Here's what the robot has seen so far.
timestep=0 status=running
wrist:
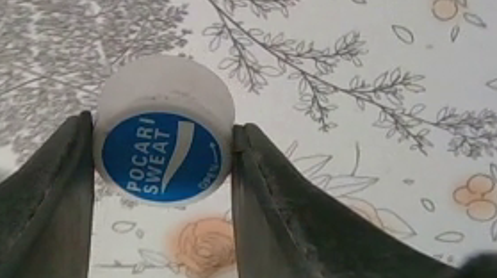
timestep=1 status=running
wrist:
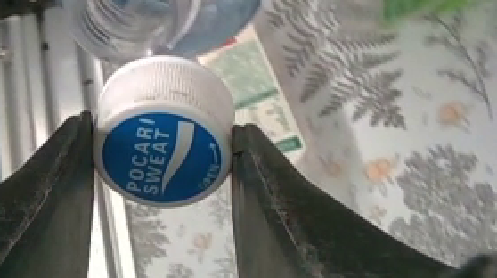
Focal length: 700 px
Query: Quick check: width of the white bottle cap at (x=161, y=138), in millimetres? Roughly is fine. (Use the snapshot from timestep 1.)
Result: Approx. 28 millimeters
